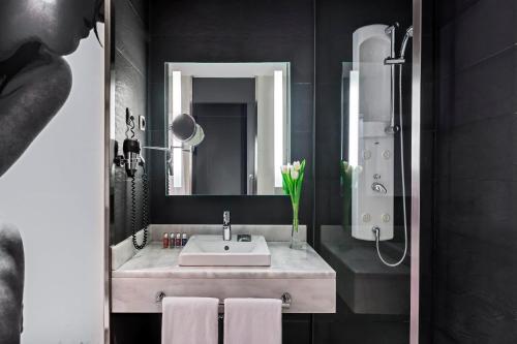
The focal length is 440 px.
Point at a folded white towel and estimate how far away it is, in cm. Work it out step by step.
Location: (189, 320)
Opposite edges: (161, 321), (217, 319)
Span in the image = √((217 − 161)² + (321 − 319)²) = 56 px
Physical span ≈ 27.4 cm
Depth = focal length × physical span / span in the image = 440 × 27.4 / 56 = 215.3 cm
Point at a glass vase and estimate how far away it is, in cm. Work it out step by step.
Location: (295, 231)
Opposite edges: (294, 206), (296, 249)
Span in the image = √((296 − 294)² + (249 − 206)²) = 43 px
Physical span ≈ 26.4 cm
Depth = focal length × physical span / span in the image = 440 × 26.4 / 43 = 270.1 cm
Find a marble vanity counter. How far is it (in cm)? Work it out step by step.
Location: (221, 280)
Opposite edges: (112, 274), (335, 278)
Span in the image = √((335 − 112)² + (278 − 274)²) = 223 px
Physical span ≈ 112.5 cm
Depth = focal length × physical span / span in the image = 440 × 112.5 / 223 = 222.0 cm
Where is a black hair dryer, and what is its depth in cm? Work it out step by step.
Location: (131, 156)
Opposite edges: (130, 138), (132, 176)
Span in the image = √((132 − 130)² + (176 − 138)²) = 38 px
Physical span ≈ 20.3 cm
Depth = focal length × physical span / span in the image = 440 × 20.3 / 38 = 235.1 cm
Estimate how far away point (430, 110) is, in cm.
188.3
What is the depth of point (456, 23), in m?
1.751
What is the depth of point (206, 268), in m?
2.265
